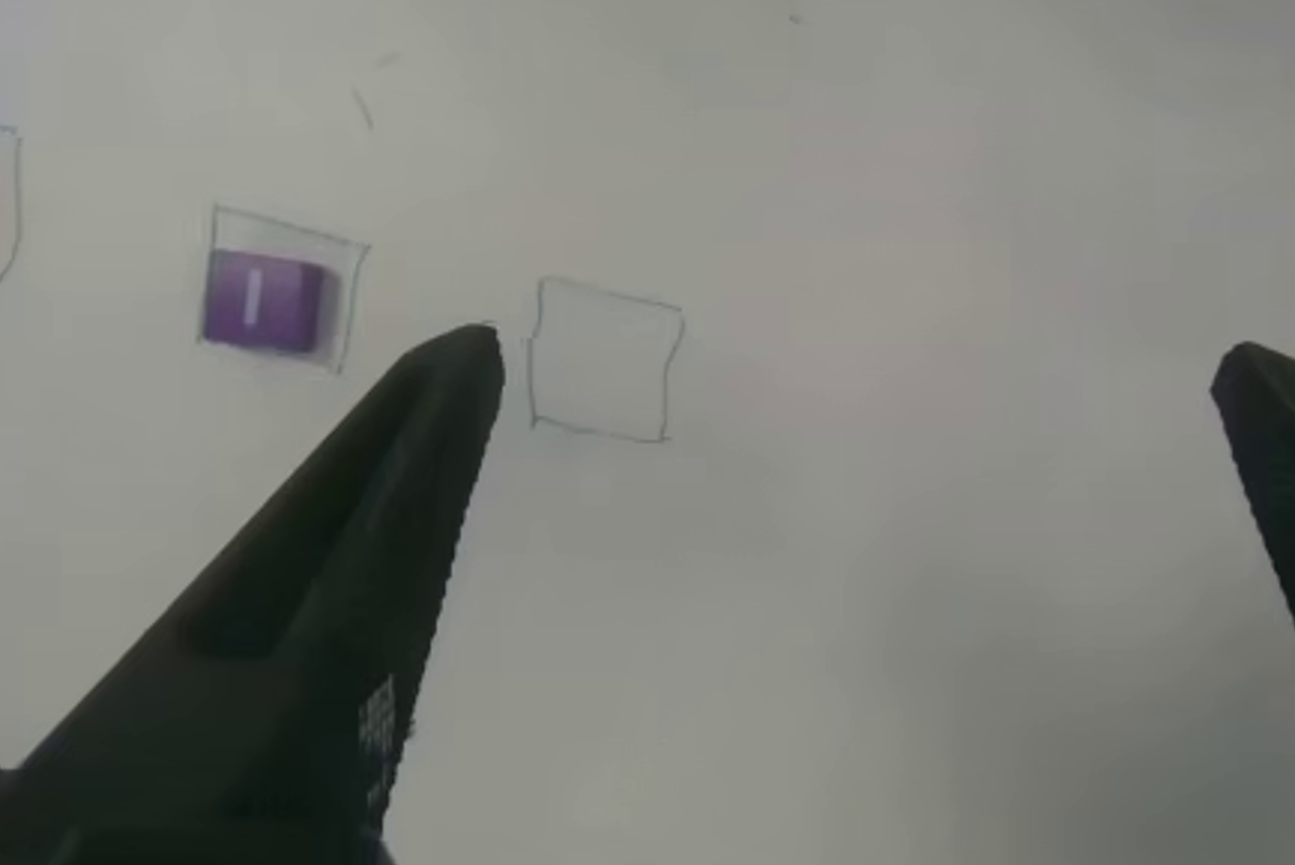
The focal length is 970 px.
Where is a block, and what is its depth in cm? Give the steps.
Pixel: (261, 288)
Edges: (258, 349), (269, 259)
Apparent size = sqrt((269 - 258)^2 + (349 - 259)^2) = 91 px
Actual size: about 2.9 cm
Depth = focal length * actual size / apparent size = 970 * 2.9 / 91 = 30.9 cm
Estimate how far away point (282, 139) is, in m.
0.322
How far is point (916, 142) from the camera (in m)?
0.333
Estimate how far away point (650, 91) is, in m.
0.328
